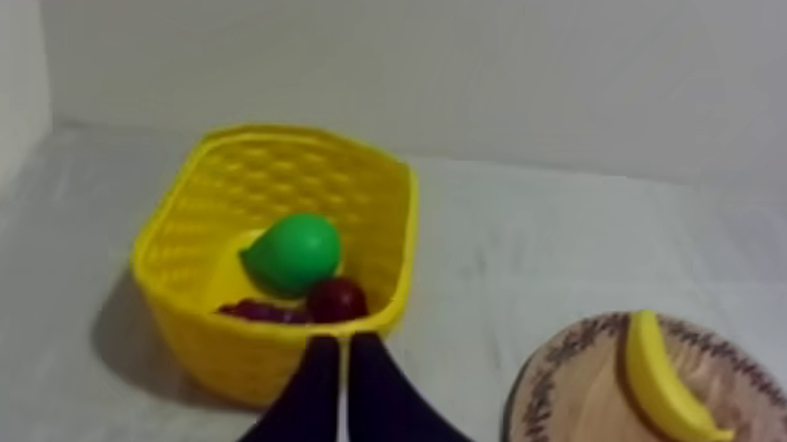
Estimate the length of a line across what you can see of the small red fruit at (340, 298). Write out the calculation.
Physical size ≈ 4.6 cm
Edges: (305, 307), (362, 293)
Size in pixels = sqrt((362 - 305)^2 + (307 - 293)^2) = 59 px
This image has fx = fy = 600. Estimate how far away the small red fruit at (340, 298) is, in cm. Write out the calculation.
Distance from the camera = focal length * physical size / size in pixels = 600 * 4.6 / 59 = 46.8 cm
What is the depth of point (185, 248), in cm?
48.2
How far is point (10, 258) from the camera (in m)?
0.527
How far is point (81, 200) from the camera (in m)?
0.609
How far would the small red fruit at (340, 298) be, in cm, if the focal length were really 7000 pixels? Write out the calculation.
Distance from the camera = focal length * physical size / size in pixels = 7000 * 4.6 / 59 = 545.8 cm
